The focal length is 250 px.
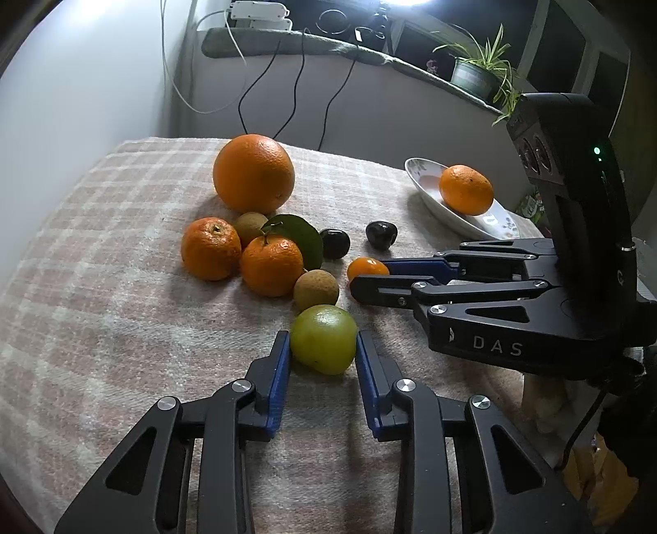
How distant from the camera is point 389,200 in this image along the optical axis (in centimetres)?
27.1

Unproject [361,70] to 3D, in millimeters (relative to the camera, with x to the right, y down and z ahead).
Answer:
(87, -463, 436)

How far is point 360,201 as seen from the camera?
25.2 centimetres

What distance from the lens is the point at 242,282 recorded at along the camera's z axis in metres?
0.149

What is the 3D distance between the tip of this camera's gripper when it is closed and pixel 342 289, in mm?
45

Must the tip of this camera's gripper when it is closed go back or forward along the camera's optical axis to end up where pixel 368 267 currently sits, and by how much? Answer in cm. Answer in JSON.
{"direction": "forward", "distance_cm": 2.9}

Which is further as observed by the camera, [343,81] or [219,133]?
[219,133]

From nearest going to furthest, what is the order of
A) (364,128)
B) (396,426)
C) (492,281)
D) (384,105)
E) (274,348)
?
(396,426)
(274,348)
(492,281)
(384,105)
(364,128)

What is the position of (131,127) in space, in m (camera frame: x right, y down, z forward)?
(-0.330, -0.251, 0.284)

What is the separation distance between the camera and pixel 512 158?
612 mm

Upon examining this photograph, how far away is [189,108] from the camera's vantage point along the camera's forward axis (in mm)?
451

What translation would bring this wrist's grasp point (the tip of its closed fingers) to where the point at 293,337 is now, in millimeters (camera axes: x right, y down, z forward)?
(-14, -5, -17)

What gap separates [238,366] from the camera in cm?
11.4

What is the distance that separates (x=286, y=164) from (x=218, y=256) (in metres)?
0.091

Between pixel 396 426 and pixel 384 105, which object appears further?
pixel 384 105

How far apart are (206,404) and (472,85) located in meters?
0.863

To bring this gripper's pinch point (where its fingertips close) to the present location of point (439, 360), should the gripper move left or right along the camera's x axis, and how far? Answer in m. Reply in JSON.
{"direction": "right", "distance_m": 0.074}

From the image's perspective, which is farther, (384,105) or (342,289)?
(384,105)

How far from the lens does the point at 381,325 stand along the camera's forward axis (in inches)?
5.98

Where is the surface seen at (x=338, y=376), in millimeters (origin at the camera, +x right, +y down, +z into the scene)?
(8, 54, 123)

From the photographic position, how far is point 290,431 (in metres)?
0.098

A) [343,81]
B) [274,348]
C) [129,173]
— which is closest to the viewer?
[274,348]

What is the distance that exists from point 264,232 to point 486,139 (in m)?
0.782

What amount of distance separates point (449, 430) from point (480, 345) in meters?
0.032

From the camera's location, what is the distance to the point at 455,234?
262 mm

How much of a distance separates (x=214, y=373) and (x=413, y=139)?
0.691 metres

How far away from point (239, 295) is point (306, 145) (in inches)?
21.46
